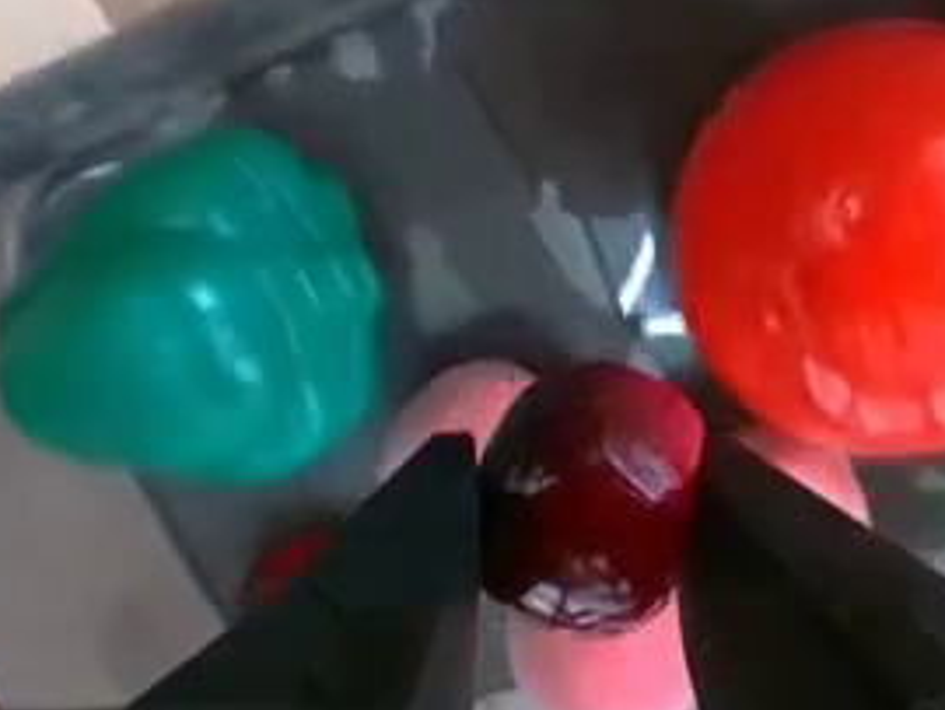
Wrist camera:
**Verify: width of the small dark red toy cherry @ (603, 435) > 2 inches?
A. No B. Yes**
A

